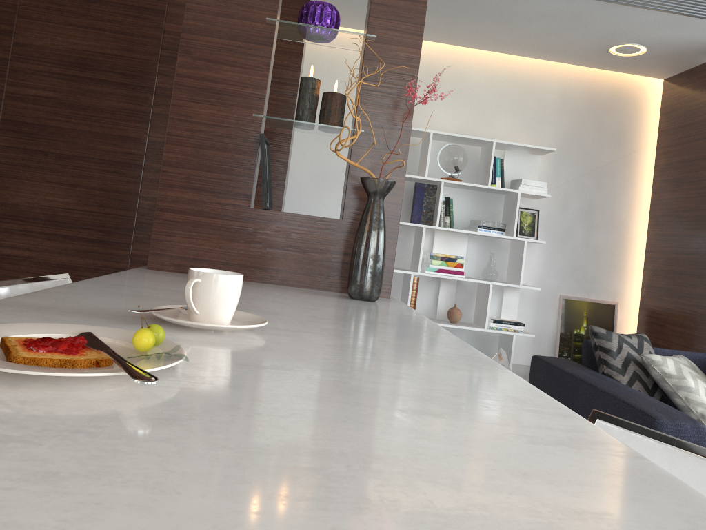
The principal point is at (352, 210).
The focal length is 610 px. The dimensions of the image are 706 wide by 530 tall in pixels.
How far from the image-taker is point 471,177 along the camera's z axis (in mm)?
4932

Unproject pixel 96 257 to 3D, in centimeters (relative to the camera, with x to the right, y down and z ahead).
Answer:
(-125, 23, 297)

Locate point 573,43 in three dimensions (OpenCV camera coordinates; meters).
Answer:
(1.61, -1.22, 4.45)

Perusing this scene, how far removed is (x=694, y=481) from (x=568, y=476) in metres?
0.44

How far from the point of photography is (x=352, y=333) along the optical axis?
107 centimetres

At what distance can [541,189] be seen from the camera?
4.72 metres

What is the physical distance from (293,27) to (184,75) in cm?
36

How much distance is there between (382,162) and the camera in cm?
172

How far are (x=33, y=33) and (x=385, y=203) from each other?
2.17 m

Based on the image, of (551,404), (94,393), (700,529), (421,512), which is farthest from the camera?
(551,404)

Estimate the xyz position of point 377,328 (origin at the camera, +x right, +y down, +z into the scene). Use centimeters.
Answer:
(5, 23, 118)

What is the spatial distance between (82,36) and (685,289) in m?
4.21

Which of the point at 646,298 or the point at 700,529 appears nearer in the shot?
the point at 700,529

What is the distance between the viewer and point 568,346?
4.92m

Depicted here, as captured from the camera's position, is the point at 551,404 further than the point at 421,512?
Yes

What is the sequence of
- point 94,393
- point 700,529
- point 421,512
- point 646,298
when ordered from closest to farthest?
point 421,512
point 700,529
point 94,393
point 646,298

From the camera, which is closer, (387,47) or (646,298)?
(387,47)

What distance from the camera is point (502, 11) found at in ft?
13.3

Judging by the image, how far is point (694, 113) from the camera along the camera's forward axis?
4532mm

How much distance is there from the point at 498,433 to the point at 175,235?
1391mm

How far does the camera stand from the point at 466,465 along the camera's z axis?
0.48 m

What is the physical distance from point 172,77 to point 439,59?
8.37 ft

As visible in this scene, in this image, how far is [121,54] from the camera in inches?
119
